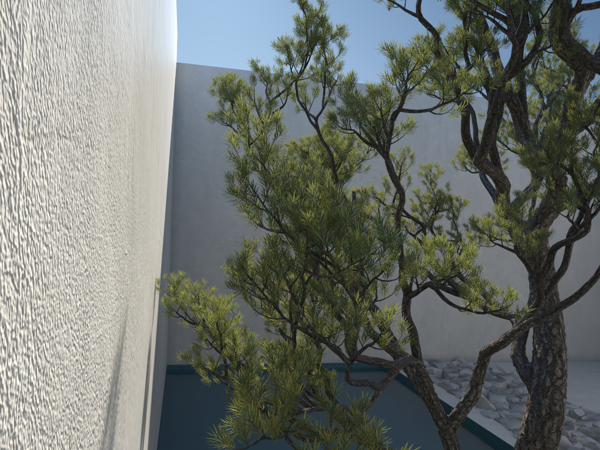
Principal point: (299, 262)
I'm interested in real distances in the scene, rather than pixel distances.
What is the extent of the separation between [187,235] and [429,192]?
101 inches

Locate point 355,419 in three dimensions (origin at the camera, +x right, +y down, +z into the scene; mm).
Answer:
(95, 270, 891)

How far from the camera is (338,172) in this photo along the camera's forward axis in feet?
6.86

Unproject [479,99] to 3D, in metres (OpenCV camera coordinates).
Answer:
(1.84, -1.68, 5.33)

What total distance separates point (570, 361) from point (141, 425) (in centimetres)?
539

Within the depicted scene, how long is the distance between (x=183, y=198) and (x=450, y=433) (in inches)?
132

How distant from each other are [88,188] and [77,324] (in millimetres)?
154

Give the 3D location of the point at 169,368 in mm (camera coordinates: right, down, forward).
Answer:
(-1210, 986, 4808)

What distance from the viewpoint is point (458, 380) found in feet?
14.9

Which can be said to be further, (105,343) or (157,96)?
(157,96)

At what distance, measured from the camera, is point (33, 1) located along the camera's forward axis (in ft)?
1.17

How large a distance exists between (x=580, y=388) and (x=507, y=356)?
100 cm

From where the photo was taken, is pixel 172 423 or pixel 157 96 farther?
pixel 172 423

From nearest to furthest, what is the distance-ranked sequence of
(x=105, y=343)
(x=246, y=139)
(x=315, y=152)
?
(x=105, y=343)
(x=246, y=139)
(x=315, y=152)

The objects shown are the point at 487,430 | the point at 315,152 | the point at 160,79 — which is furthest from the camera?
the point at 487,430

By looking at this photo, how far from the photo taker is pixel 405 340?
3.84 feet

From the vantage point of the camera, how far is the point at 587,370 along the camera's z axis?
533 centimetres

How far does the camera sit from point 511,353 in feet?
7.81

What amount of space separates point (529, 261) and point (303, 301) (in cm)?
161

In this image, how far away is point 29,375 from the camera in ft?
1.23

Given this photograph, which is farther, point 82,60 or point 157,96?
point 157,96

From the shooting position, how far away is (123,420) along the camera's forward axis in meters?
1.05

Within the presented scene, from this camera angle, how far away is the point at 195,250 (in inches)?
189
